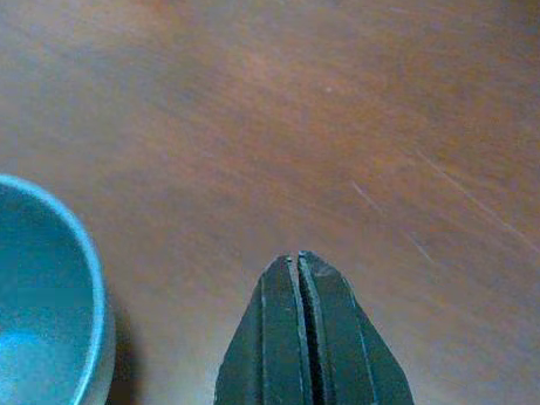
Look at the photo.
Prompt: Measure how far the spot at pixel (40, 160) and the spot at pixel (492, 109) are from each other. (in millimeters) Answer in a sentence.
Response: I'd say 219 mm.

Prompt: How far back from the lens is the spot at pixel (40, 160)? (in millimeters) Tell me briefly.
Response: Approximately 226 mm.

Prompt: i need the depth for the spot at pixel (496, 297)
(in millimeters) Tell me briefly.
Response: 181 mm or so.

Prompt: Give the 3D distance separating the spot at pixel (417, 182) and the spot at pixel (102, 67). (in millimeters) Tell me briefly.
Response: About 177 mm, straight-line.

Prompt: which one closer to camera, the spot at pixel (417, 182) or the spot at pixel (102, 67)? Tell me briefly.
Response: Looks like the spot at pixel (417, 182).

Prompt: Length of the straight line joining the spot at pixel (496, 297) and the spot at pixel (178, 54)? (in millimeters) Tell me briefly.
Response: About 197 mm apart.

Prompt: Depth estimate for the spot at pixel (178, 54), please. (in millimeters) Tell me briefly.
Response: Maybe 263 mm.

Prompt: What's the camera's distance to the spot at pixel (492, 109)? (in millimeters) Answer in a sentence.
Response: It's roughly 235 mm from the lens.

